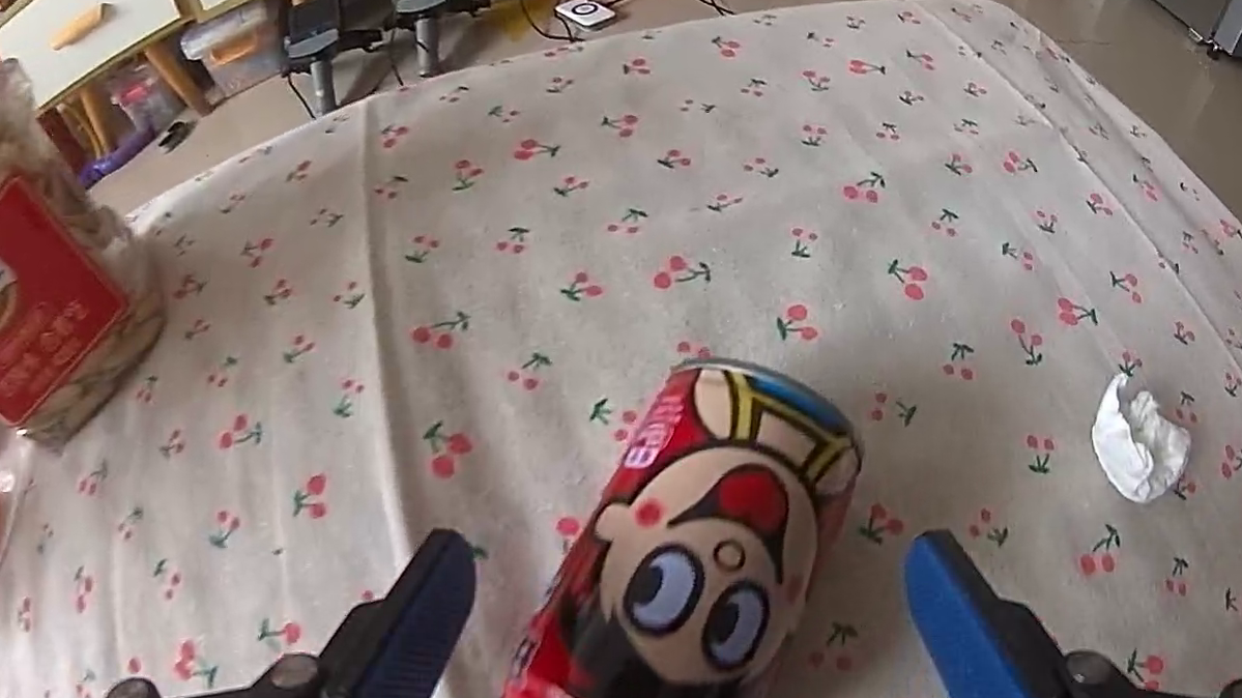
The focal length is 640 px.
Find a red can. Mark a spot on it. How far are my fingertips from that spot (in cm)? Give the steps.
Where the fingertips would meet: pixel (687, 539), depth: about 13.1 cm
Red can: pixel (660, 630), depth: about 10.4 cm
Forward = object depth - fingertip depth = 10.4 - 13.1 = -2.7 cm
Right of the fingertips: about -0.5 cm
Down from the fingertips: about 1.0 cm
Distance = sqrt(forward^2 + right^2 + down^2) = sqrt((-2.7)^2 + (-0.5)^2 + 1.0^2) = 2.9 cm
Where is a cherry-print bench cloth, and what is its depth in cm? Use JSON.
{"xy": [435, 298], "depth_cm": 19.7}
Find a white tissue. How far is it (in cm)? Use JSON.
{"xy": [1143, 447], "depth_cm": 15.0}
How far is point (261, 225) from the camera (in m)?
0.21
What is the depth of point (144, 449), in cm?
16.4
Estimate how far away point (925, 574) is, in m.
0.10
